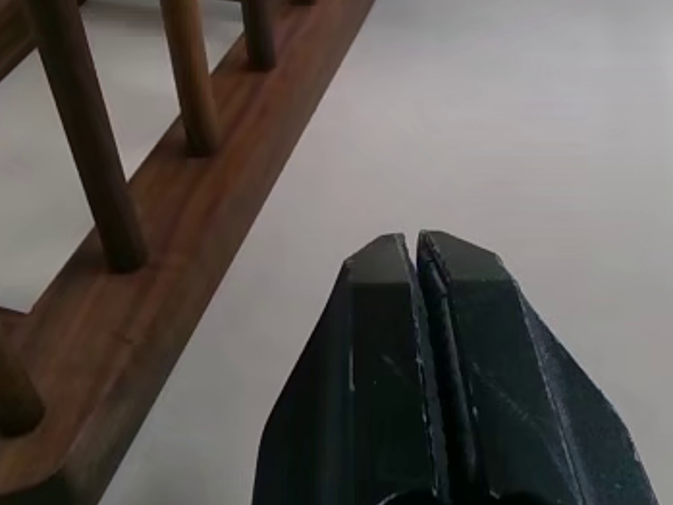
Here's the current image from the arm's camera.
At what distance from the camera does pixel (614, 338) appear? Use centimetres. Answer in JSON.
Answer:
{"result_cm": 16.2}
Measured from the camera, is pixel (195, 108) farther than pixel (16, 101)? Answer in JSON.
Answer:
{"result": false}
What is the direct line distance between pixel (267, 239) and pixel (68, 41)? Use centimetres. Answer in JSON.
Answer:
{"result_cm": 7.7}
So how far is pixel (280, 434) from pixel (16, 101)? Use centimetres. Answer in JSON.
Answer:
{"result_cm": 19.2}
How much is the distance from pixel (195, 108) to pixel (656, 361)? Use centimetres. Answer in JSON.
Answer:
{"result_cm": 11.2}
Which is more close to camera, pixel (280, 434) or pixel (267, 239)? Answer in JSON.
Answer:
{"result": "pixel (280, 434)"}
